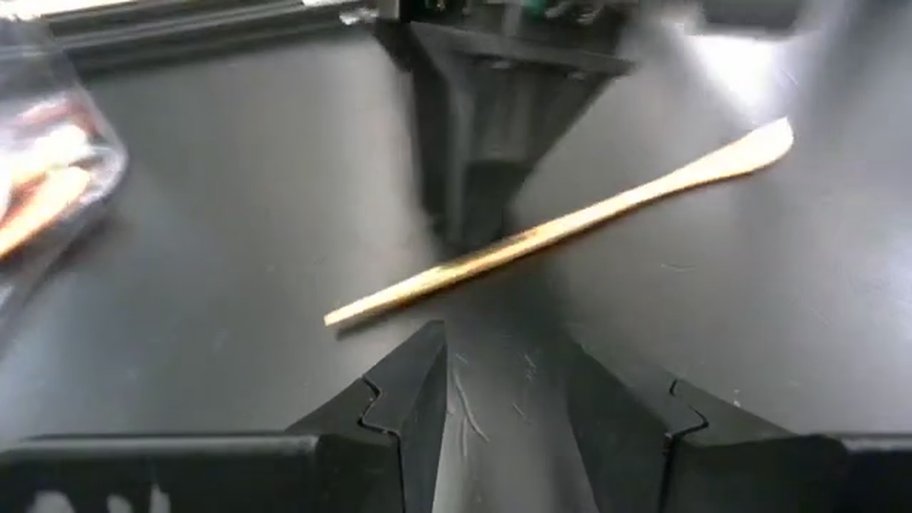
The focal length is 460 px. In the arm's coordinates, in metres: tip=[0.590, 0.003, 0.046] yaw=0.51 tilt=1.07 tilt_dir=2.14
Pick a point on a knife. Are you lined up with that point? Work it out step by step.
Knife: at (572, 225)
Spot straight below the gripper: (509, 405)
Offset right in the image ≈ 0.029 m
Offset up in the image ≈ 0.068 m
Image right, in the arm's axes = (cos(yaw), sin(yaw)) = (cos(0.51), sin(0.51)) = (0.873, 0.488)
Image up, in the arm's axes = (-sin(yaw), cos(yaw)) = (-0.488, 0.873)
Move = offset right · image right + offset up · image up = 0.029 · (0.873, 0.488) + 0.068 · (-0.488, 0.873) = (-0.008, 0.074) m
New position = tip + move = (0.590, 0.003) + (-0.008, 0.074) = (0.582, 0.077) m
Length of the move = √((-0.008)² + 0.074²) = 0.074 m
Lined up (within 0.02 m)? 0.074 ≥ 0.02, so no
